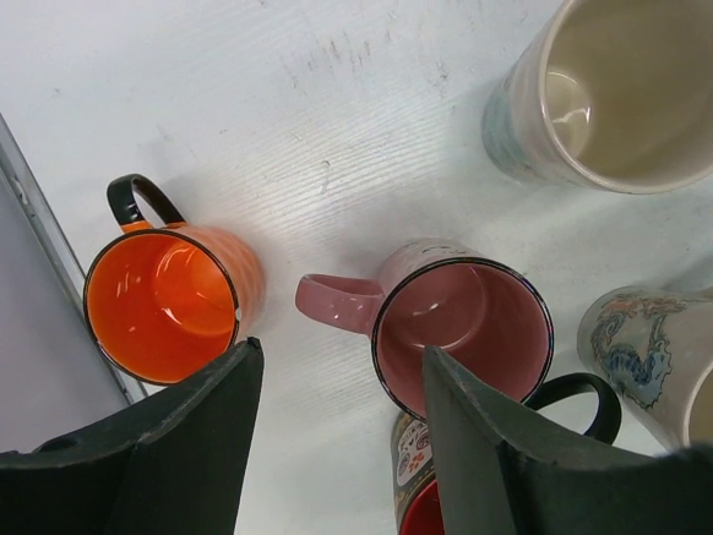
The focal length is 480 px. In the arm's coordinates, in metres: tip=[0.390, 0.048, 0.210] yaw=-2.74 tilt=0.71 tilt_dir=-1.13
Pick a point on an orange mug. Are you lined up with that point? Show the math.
Orange mug: pixel (174, 293)
Where the gripper would land, going straight down: (353, 302)
Error right in the image: about -0.133 m
Error up in the image: about -0.013 m
Image right, in the arm's axes = (cos(yaw), sin(yaw)) = (cos(-2.74), sin(-2.74)) = (-0.920, -0.391)
Image up, in the arm's axes = (-sin(yaw), cos(yaw)) = (0.391, -0.920)
Move = error right * image right + error up * image up = -0.133 * (-0.920, -0.391) + (-0.013) * (0.391, -0.920) = (0.117, 0.064) m
Target = tip + move = (0.390, 0.048) + (0.117, 0.064) = (0.507, 0.112) m
Distance to move = sqrt(0.117^2 + 0.064^2) = 0.133 m
Lined up (within 0.02 m)? 0.133 >= 0.02, so no
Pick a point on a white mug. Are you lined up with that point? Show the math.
White mug: pixel (625, 98)
Where the gripper would land, going straight down: (353, 302)
Error right in the image: about 0.154 m
Error up in the image: about 0.110 m
Image right, in the arm's axes = (cos(yaw), sin(yaw)) = (cos(-2.74), sin(-2.74)) = (-0.920, -0.391)
Image up, in the arm's axes = (-sin(yaw), cos(yaw)) = (0.391, -0.920)
Move = error right * image right + error up * image up = 0.154 * (-0.920, -0.391) + 0.110 * (0.391, -0.920) = (-0.099, -0.161) m
Target = tip + move = (0.390, 0.048) + (-0.099, -0.161) = (0.291, -0.113) m
Distance to move = sqrt((-0.099)^2 + (-0.161)^2) = 0.189 m
Lined up (within 0.02 m)? 0.189 >= 0.02, so no
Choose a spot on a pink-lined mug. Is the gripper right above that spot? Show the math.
Pink-lined mug: pixel (437, 294)
Where the gripper would land, going straight down: (353, 302)
Error right in the image: about 0.053 m
Error up in the image: about -0.013 m
Image right, in the arm's axes = (cos(yaw), sin(yaw)) = (cos(-2.74), sin(-2.74)) = (-0.920, -0.391)
Image up, in the arm's axes = (-sin(yaw), cos(yaw)) = (0.391, -0.920)
Move = error right * image right + error up * image up = 0.053 * (-0.920, -0.391) + (-0.013) * (0.391, -0.920) = (-0.054, -0.009) m
Target = tip + move = (0.390, 0.048) + (-0.054, -0.009) = (0.336, 0.039) m
Distance to move = sqrt((-0.054)^2 + (-0.009)^2) = 0.055 m
Lined up (within 0.02 m)? 0.055 >= 0.02, so no
